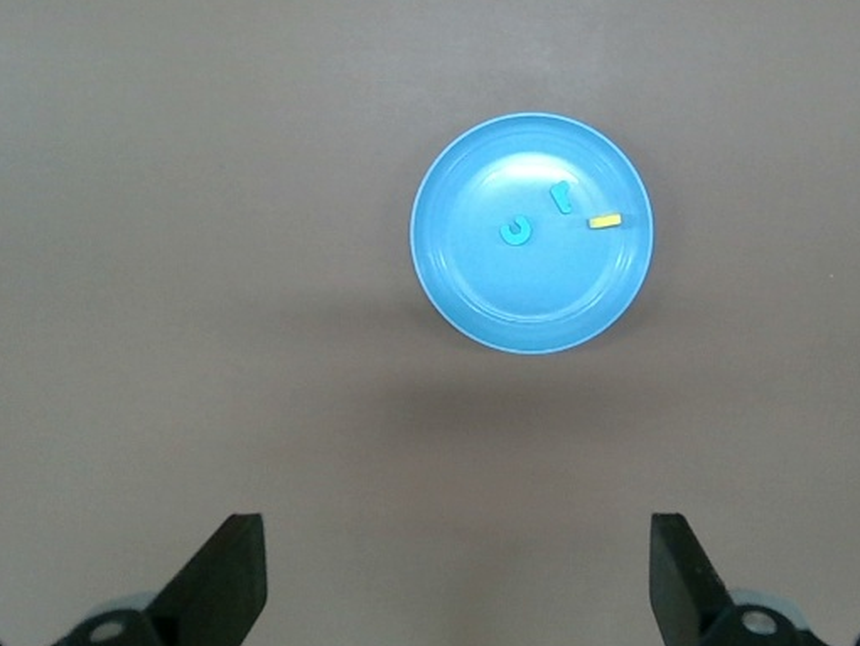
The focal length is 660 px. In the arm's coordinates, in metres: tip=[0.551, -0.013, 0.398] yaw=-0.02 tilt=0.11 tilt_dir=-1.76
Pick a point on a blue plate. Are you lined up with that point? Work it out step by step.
Blue plate: pixel (523, 263)
Where the gripper would land: (497, 260)
Error right in the image: about 0.022 m
Error up in the image: about -0.004 m
Image right, in the arm's axes = (cos(yaw), sin(yaw)) = (cos(-0.02), sin(-0.02)) = (1.000, -0.020)
Image up, in the arm's axes = (-sin(yaw), cos(yaw)) = (0.020, 1.000)
Move = error right * image right + error up * image up = 0.022 * (1.000, -0.020) + (-0.004) * (0.020, 1.000) = (0.022, -0.004) m
Goal = tip + move = (0.551, -0.013) + (0.022, -0.004) = (0.573, -0.017) m
Distance to move = sqrt(0.022^2 + (-0.004)^2) = 0.022 m
Lined up (within 0.02 m)? 0.022 >= 0.02, so no
